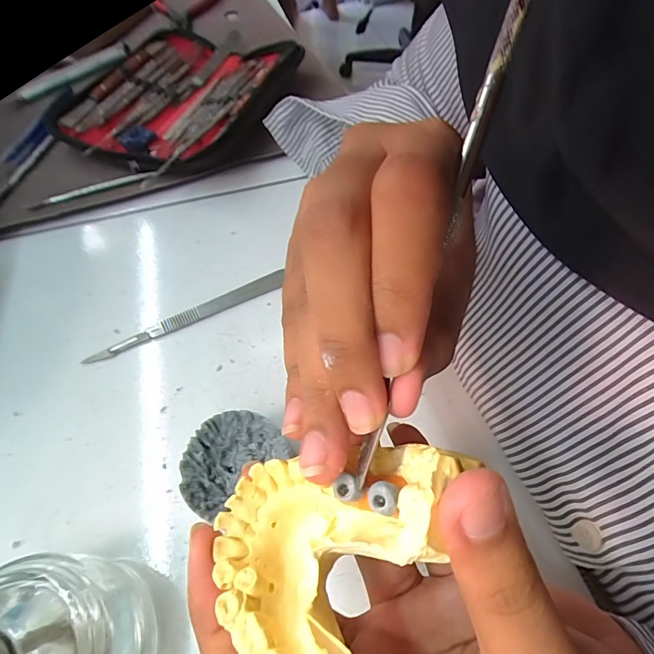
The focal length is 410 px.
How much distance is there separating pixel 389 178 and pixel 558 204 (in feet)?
0.284

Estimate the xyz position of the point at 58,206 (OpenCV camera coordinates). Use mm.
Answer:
(-208, -93, 314)

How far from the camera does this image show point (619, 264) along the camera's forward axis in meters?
0.127

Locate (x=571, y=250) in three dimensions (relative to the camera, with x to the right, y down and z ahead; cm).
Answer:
(8.2, -2.6, 13.6)

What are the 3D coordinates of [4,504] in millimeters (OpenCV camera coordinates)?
(-162, 89, 204)

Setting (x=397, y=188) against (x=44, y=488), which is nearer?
(x=397, y=188)

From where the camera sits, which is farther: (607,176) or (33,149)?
(33,149)

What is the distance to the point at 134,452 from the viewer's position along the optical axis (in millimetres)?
217

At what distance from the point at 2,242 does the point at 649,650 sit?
412 mm

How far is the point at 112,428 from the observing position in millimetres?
224

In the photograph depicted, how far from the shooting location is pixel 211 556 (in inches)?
4.20

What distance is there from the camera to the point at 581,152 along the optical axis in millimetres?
134

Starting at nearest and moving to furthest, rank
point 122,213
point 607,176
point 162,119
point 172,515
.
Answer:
point 607,176
point 172,515
point 122,213
point 162,119

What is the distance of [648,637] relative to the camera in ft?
0.416

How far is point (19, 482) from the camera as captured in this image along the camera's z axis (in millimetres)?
209

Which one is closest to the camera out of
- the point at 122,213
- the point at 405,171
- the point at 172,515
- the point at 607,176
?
the point at 405,171

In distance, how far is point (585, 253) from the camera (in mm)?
134

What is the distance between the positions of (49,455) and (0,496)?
0.027m

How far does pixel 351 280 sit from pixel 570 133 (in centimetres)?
10.3

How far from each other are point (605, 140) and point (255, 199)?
25.0 centimetres

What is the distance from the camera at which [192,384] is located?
0.780 ft

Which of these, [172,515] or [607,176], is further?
[172,515]

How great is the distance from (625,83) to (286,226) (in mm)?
217
